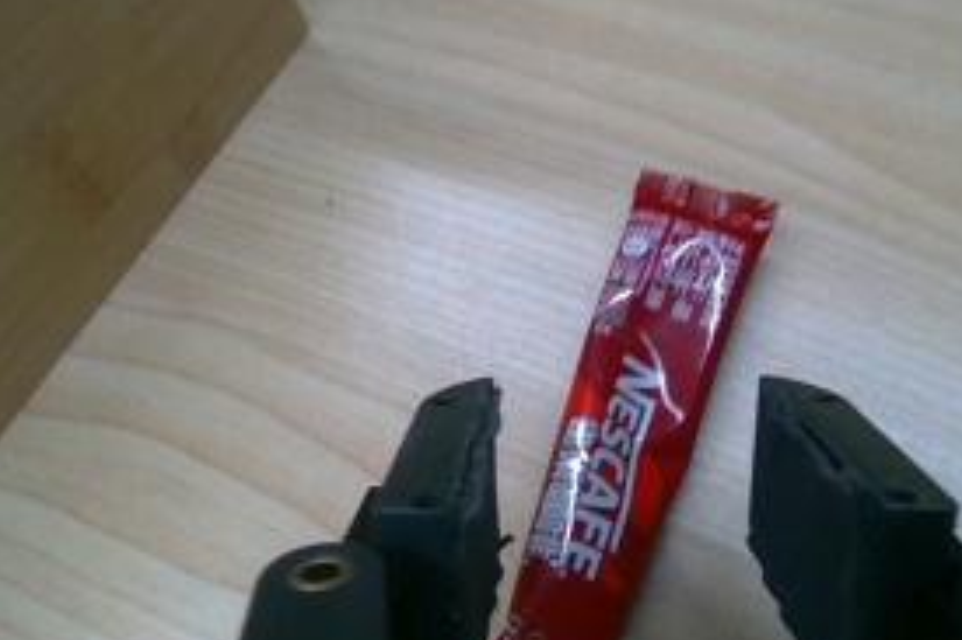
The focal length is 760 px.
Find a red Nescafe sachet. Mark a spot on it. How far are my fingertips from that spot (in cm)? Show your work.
Where the fingertips would meet: pixel (622, 429), depth ≈ 11.2 cm
Red Nescafe sachet: pixel (627, 442), depth ≈ 12.4 cm
Forward = object depth - fingertip depth = 12.4 - 11.2 = 1.2 cm
Right of the fingertips ≈ 0.2 cm
Down from the fingertips ≈ 0.3 cm
Distance = √(forward² + right² + down²) = √(1.2² + 0.2² + 0.3²) = 1.3 cm
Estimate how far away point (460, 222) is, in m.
0.163
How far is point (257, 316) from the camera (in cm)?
15.9
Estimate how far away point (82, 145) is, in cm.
14.9
